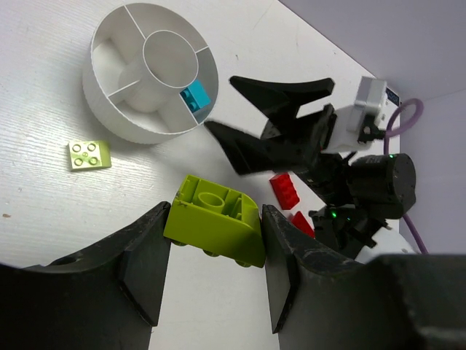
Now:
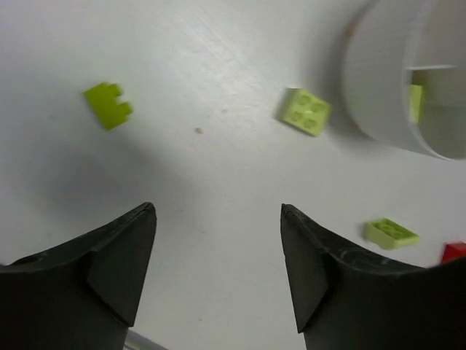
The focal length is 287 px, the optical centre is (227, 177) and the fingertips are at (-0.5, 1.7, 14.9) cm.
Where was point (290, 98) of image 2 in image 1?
[69, 152]
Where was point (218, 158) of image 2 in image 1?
[39, 226]
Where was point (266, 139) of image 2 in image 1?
[72, 189]
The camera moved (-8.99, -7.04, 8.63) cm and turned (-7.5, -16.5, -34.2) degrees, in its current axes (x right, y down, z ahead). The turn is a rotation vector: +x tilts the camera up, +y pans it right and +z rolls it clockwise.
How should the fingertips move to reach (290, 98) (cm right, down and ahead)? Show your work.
Match in image 1: (69, 152)
Lens distortion: small
With the camera's turn undone = (69, 152) rotated by (7.5, 16.5, 34.2) degrees = (204, 62)
Shift in x = 204 - 290 = -86 px
Pixels from centre = 204 - 227 = -23 px
Depth = (focal length * move right - pixels from centre * move ahead) / shift = (287 * (-8.99) - (-23) * 8.63) / (-86) = (-2580.13 - (-198.49)) / (-86) = -2381.64 / (-86) = 27.7 cm
Right of the camera = (x - centre x) * depth / focal length = (290 - 227) * 27.7 / 287 = 6.1 cm
Down from the camera = (y - centre y) * depth / focal length = (98 - 177) * 27.7 / 287 = -7.6 cm
Offset = (right, down, depth) - fingertips = (6.1, -7.6, 27.7) - (-0.5, 1.7, 14.9) = (6.6, -9.3, 12.8) cm
If I closed now, would that point be between the fingertips? no
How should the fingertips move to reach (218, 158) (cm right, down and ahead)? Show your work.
Match in image 1: (39, 226)
Lens distortion: small
With the camera's turn undone = (39, 226) rotated by (7.5, 16.5, 34.2) degrees = (150, 108)
Shift in x = 150 - 218 = -68 px
Pixels from centre = 150 - 227 = -77 px
Depth = (focal length * move right - pixels from centre * move ahead) / shift = (287 * (-8.99) - (-77) * 8.63) / (-68) = (-2580.13 - (-664.51)) / (-68) = -1915.62 / (-68) = 28.2 cm
Right of the camera = (x - centre x) * depth / focal length = (218 - 227) * 28.2 / 287 = -0.9 cm
Down from the camera = (y - centre y) * depth / focal length = (158 - 177) * 28.2 / 287 = -1.9 cm
Offset = (right, down, depth) - fingertips = (-0.9, -1.9, 28.2) - (-0.5, 1.7, 14.9) = (-0.4, -3.6, 13.3) cm
If I closed now, would that point be between the fingertips? no
